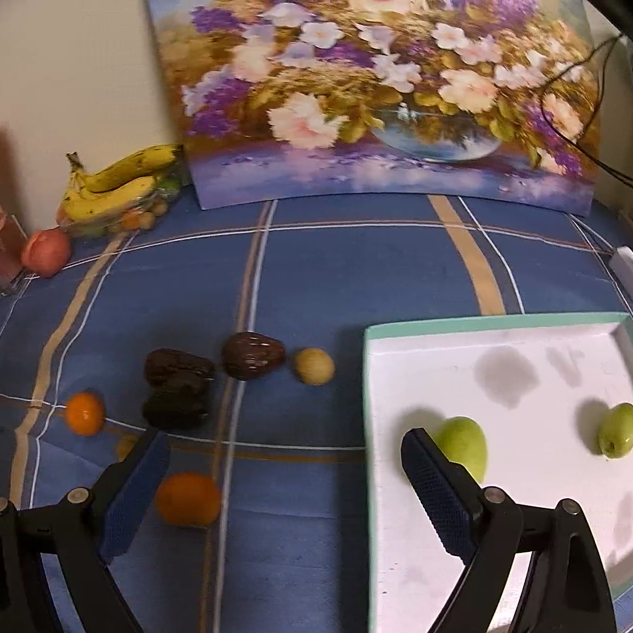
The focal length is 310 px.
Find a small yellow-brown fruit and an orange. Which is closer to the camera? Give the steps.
Small yellow-brown fruit: pixel (314, 367), depth ≈ 20.0 cm
Orange: pixel (188, 499), depth ≈ 15.3 cm
Comparison: 15.3 < 20.0
Closer: orange
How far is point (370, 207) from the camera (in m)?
0.313
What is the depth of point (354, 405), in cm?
20.0
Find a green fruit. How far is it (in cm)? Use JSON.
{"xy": [459, 437], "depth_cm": 14.1}
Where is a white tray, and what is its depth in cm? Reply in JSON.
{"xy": [537, 381], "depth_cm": 17.6}
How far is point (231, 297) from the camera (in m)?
0.269
